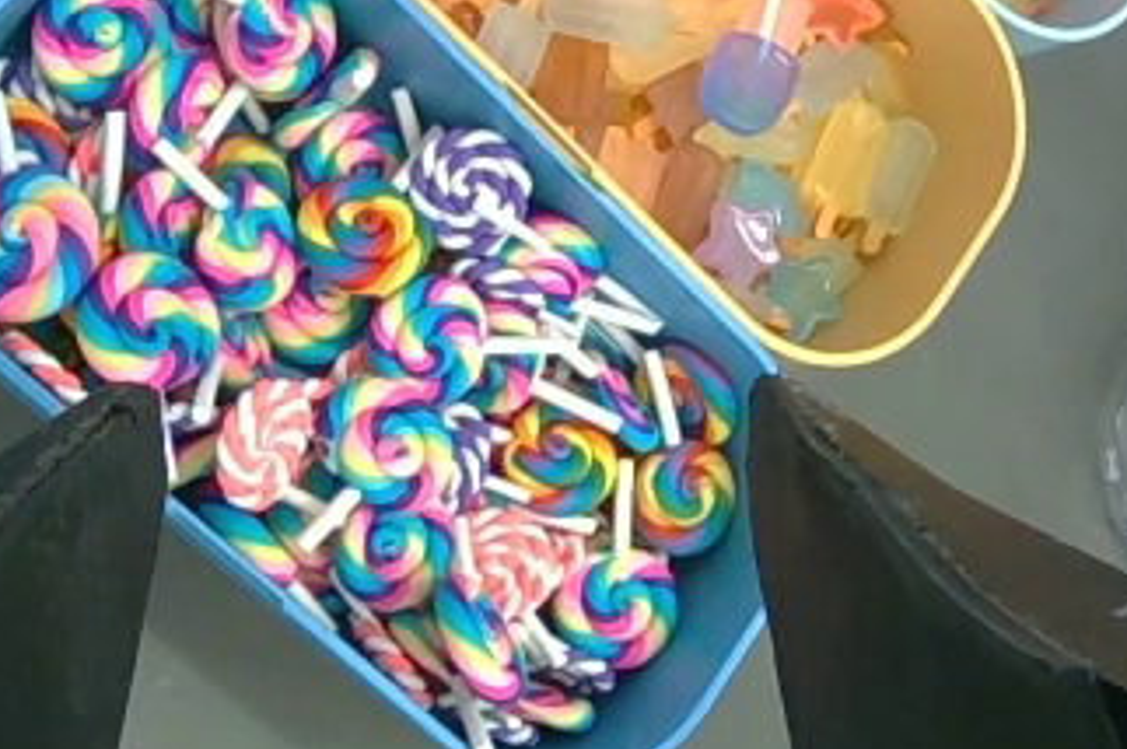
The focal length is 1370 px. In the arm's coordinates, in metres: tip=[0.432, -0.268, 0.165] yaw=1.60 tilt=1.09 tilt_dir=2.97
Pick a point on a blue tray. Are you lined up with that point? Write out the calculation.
Blue tray: at (659, 701)
Where the gripper would land if it went straight down: (255, 448)
Gap right in the picture ≈ 0.086 m
Gap up in the picture ≈ -0.050 m
Picture right, in the arm's axes = (cos(yaw), sin(yaw)) = (cos(1.60), sin(1.60)) = (-0.029, 1.000)
Picture up, in the arm's axes = (-sin(yaw), cos(yaw)) = (-1.000, -0.029)
Move = gap right × picture right + gap up × picture up = 0.086 × (-0.029, 1.000) + (-0.050) × (-1.000, -0.029) = (0.048, 0.087) m
New position = tip + move = (0.432, -0.268) + (0.048, 0.087) = (0.480, -0.181) m
Length of the move = √(0.048² + 0.087²) = 0.099 m
Lined up (within 0.02 m)? 0.099 ≥ 0.02, so no
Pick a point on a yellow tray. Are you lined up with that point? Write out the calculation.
Yellow tray: at (964, 82)
Where the gripper would land if it went straight down: (255, 448)
Gap right in the picture ≈ 0.169 m
Gap up in the picture ≈ 0.087 m
Picture right, in the arm's axes = (cos(yaw), sin(yaw)) = (cos(1.60), sin(1.60)) = (-0.029, 1.000)
Picture up, in the arm's axes = (-sin(yaw), cos(yaw)) = (-1.000, -0.029)
Move = gap right × picture right + gap up × picture up = 0.169 × (-0.029, 1.000) + 0.087 × (-1.000, -0.029) = (-0.092, 0.166) m
New position = tip + move = (0.432, -0.268) + (-0.092, 0.166) = (0.340, -0.102) m
Length of the move = √((-0.092)² + 0.166²) = 0.190 m
Lined up (within 0.02 m)? 0.190 ≥ 0.02, so no
